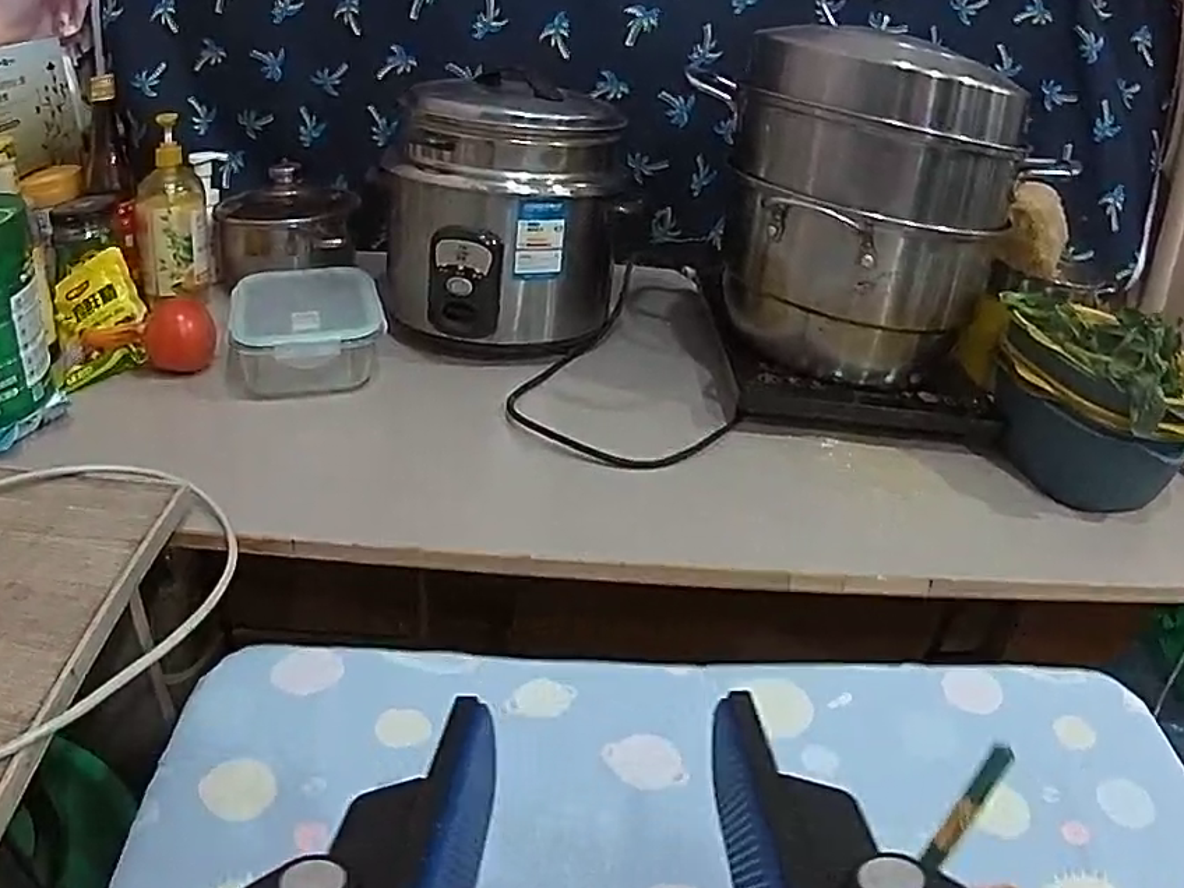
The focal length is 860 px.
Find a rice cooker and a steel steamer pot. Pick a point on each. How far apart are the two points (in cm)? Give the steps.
Rice cooker: pixel (500, 182), depth ≈ 76.2 cm
Steel steamer pot: pixel (880, 164), depth ≈ 67.4 cm
Difference across the image ≈ 33.4 cm
Depth difference = 76.2 - 67.4 = 8.8 cm
Total distance = sqrt(difference across the image^2 + depth difference^2) = sqrt(33.4^2 + 8.8^2) = 34.5 cm
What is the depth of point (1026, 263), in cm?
84.0
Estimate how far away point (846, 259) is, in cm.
71.6
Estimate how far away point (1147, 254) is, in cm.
95.5
